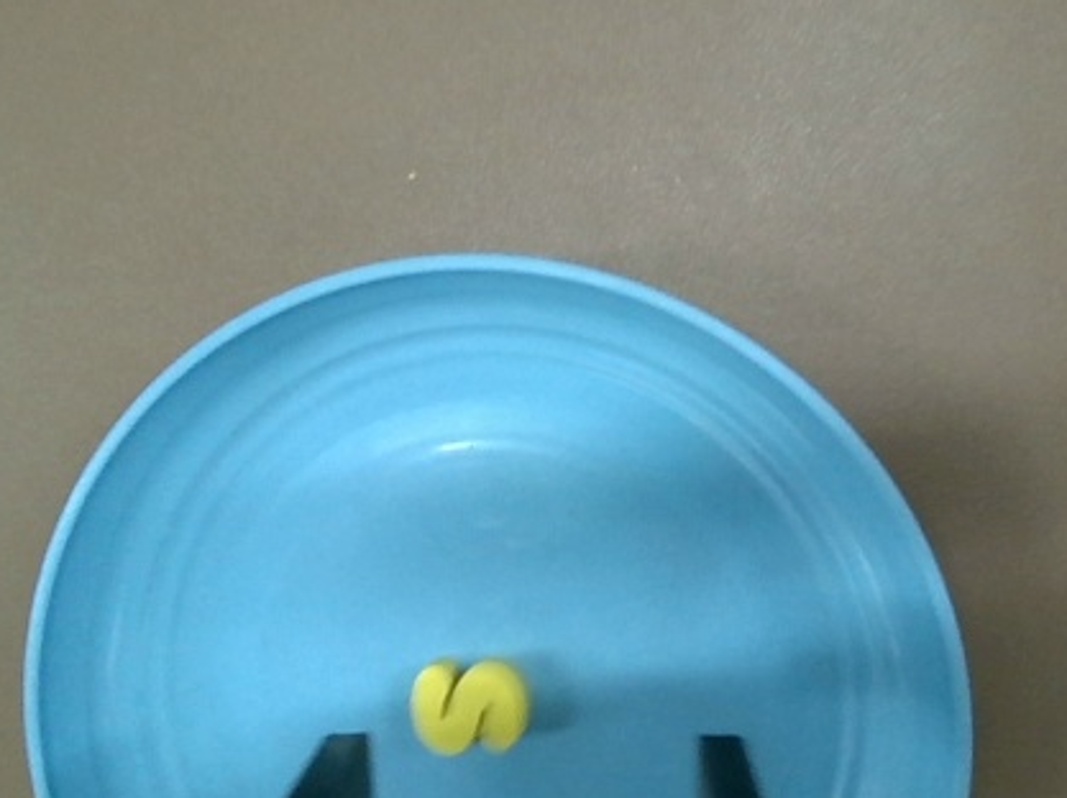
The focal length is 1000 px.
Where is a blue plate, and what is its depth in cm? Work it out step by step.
Position in the image: (525, 461)
Opposite edges: (31, 634), (955, 634)
Size in pixels = 955 - 31 = 924 px
Actual size ≈ 19.0 cm
Distance = focal length · actual size / size in pixels = 1000 · 19.0 / 924 = 20.6 cm
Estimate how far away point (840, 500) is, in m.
0.200
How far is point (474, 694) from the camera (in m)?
0.216
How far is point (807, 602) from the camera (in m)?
0.211
